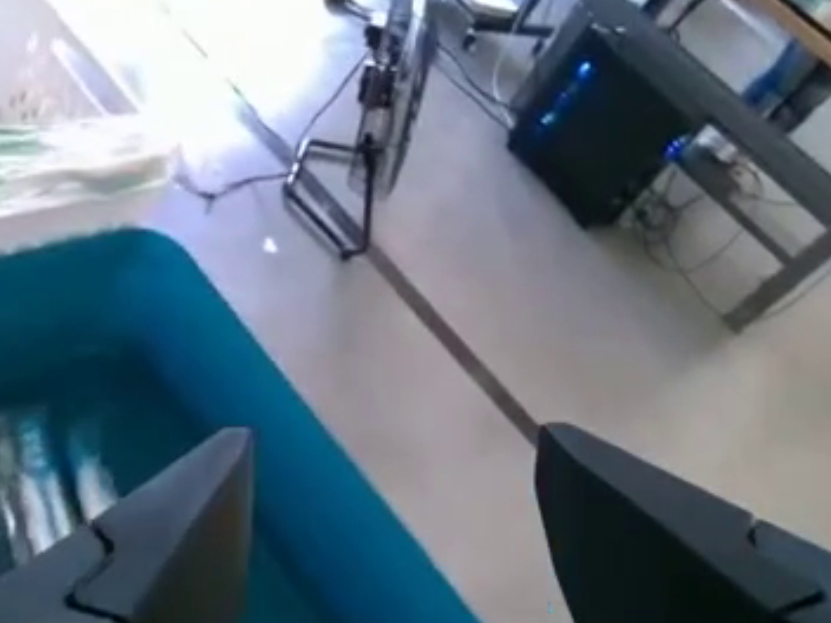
side shift to align with the blue bin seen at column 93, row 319 - left by 11.1 cm
the blue bin distance along gripper axis - 19.8 cm
